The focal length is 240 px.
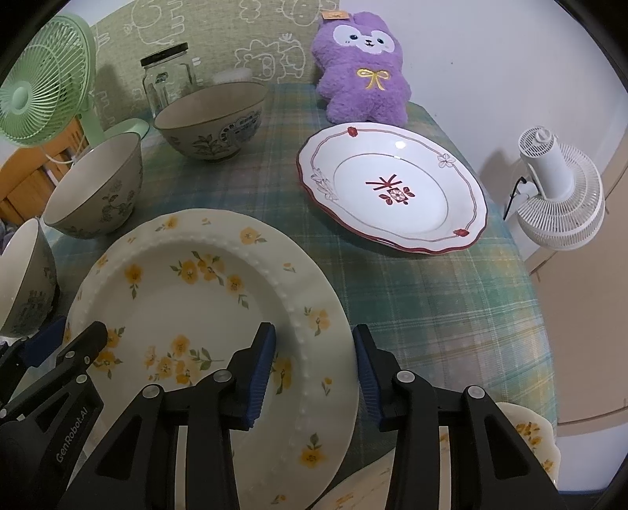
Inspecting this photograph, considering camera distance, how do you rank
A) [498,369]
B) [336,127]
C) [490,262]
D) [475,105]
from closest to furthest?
[498,369], [490,262], [336,127], [475,105]

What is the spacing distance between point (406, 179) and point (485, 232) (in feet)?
0.329

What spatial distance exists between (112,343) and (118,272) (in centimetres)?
5.2

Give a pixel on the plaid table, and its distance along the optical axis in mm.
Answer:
(431, 314), 158 mm

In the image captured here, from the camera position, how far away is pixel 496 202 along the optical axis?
60.9 cm

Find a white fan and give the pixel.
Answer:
(557,188)

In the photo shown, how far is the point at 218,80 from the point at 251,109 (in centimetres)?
14.0

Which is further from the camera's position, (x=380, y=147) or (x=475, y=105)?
(x=475, y=105)

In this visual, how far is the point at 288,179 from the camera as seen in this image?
0.222 metres

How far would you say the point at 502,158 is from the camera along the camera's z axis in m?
0.459

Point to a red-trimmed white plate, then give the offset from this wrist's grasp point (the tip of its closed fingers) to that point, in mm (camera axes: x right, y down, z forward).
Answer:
(393, 192), offset (74, -108, 80)

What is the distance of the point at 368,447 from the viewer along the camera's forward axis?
0.370 ft

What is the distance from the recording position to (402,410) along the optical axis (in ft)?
0.223

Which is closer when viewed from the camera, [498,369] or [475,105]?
[498,369]

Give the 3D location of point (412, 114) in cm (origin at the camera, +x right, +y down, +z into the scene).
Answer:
(17.1, -26.5, 32.8)

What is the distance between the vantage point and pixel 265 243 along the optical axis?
0.488 ft

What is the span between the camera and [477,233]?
15.6cm

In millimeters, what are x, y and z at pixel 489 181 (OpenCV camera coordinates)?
(520, -258, 538)

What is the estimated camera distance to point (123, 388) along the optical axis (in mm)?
111

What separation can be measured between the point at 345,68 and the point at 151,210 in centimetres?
28.9
